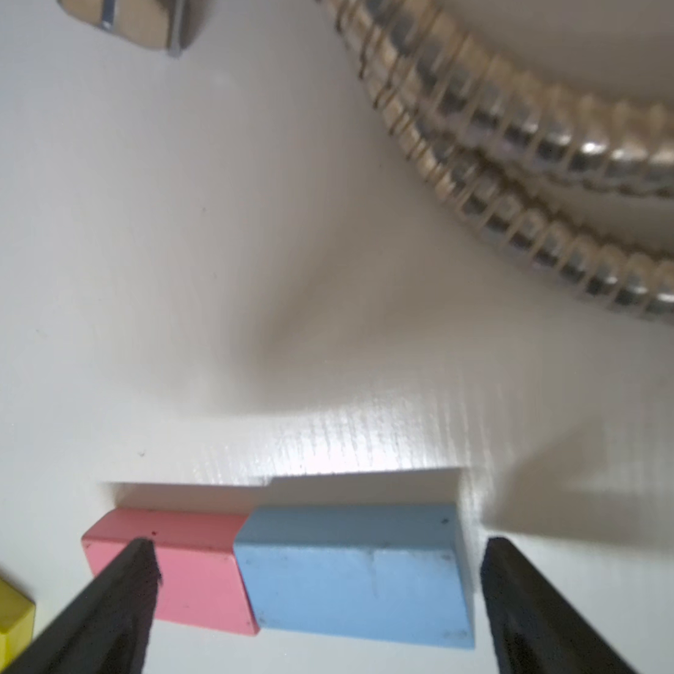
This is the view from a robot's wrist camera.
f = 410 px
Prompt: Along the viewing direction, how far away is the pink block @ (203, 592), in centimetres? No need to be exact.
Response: 12 centimetres

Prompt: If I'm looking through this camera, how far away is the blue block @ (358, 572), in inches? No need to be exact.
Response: 4 inches

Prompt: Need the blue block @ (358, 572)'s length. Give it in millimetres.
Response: 58 millimetres

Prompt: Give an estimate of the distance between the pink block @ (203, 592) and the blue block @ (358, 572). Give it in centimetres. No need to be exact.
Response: 5 centimetres

